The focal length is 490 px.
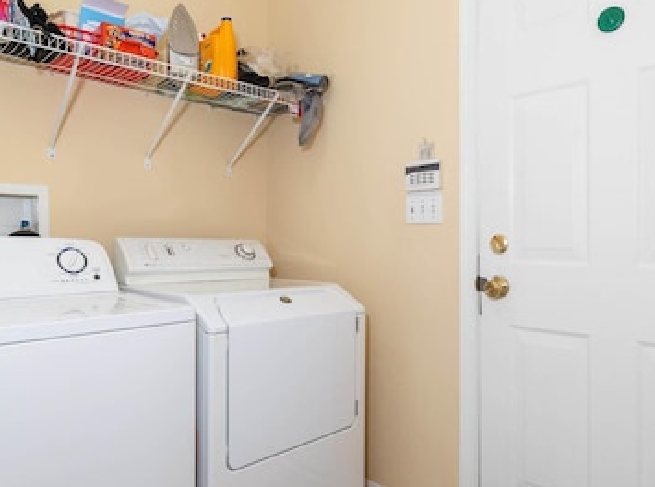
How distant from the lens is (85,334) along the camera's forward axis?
126 centimetres

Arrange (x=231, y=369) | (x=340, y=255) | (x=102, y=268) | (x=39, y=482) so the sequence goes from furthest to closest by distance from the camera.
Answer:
(x=340, y=255), (x=102, y=268), (x=231, y=369), (x=39, y=482)

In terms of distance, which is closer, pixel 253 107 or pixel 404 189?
pixel 404 189

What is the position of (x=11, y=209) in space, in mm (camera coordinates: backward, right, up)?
(-1913, -1122, 123)

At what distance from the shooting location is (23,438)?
1168 mm

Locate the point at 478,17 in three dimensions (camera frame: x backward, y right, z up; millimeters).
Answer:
(-1662, 538, 788)

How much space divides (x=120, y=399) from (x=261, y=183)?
147 cm

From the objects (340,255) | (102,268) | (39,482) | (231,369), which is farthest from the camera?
(340,255)

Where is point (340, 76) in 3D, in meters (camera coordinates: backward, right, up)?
(-2.17, 0.07, 0.74)

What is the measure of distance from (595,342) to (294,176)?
61.1 inches

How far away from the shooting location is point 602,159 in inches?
53.0

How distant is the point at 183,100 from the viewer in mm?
2222

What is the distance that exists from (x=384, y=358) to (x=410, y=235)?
1.71 feet

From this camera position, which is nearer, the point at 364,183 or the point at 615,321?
the point at 615,321

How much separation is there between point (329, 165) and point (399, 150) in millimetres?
417

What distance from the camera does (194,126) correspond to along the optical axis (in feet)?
7.69

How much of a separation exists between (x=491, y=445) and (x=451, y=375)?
0.27 metres

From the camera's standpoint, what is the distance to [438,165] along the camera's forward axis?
1760 millimetres

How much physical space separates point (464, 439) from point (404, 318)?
49 centimetres

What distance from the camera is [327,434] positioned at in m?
1.72

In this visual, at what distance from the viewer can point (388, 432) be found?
6.48ft

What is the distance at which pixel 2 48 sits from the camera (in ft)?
5.74

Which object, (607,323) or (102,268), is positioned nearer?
(607,323)
